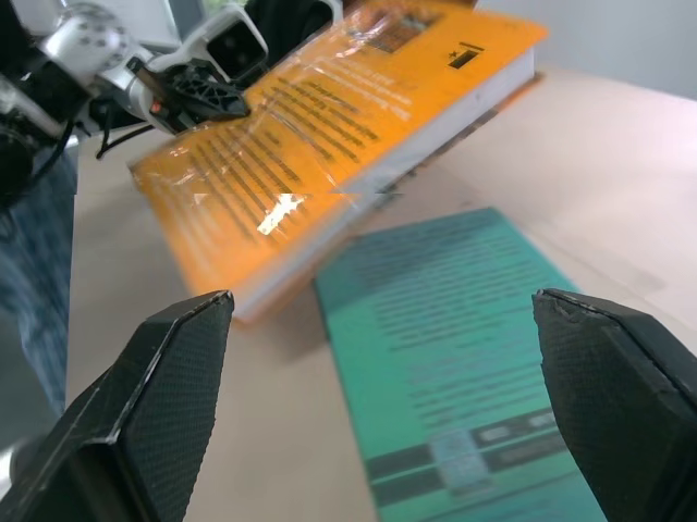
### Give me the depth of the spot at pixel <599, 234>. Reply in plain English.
Relative to the camera, the spot at pixel <599, 234> sits at a depth of 34.9 cm.

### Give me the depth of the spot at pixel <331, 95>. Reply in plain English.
Relative to the camera, the spot at pixel <331, 95> sits at a depth of 29.4 cm.

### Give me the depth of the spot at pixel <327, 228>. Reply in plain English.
Relative to the camera, the spot at pixel <327, 228> sits at a depth of 24.6 cm.

